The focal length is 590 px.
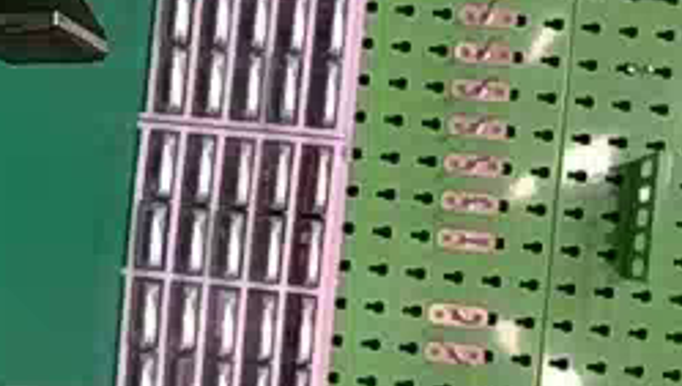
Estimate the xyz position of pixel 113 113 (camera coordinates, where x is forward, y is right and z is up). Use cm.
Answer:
(60.2, -22.5, 7.8)

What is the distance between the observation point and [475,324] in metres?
0.763

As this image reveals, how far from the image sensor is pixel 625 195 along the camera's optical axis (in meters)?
0.754

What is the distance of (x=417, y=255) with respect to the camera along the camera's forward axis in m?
0.777

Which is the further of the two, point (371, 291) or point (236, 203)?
point (371, 291)

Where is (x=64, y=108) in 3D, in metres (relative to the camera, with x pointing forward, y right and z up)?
(0.517, -0.234, 0.071)

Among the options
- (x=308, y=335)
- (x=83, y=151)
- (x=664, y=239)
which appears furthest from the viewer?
(x=664, y=239)

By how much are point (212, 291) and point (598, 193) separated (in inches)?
19.90

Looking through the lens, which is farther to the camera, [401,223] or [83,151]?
[401,223]

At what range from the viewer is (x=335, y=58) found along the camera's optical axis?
648mm

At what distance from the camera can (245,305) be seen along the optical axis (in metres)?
0.635

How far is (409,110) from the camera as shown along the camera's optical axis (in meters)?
0.795

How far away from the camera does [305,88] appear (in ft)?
2.122

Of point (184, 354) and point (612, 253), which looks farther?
point (612, 253)

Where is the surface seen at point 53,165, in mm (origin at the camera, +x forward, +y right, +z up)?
(508, -240, 22)

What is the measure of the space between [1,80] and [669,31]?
775 millimetres

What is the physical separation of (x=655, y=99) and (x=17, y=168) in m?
0.738

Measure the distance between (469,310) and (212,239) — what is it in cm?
34.7

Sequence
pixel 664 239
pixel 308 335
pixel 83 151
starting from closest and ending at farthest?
pixel 83 151 < pixel 308 335 < pixel 664 239

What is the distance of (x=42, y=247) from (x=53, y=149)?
0.083 meters

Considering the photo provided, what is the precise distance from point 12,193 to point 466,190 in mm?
525

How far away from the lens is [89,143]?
0.560 meters

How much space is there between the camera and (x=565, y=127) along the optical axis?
77.5cm
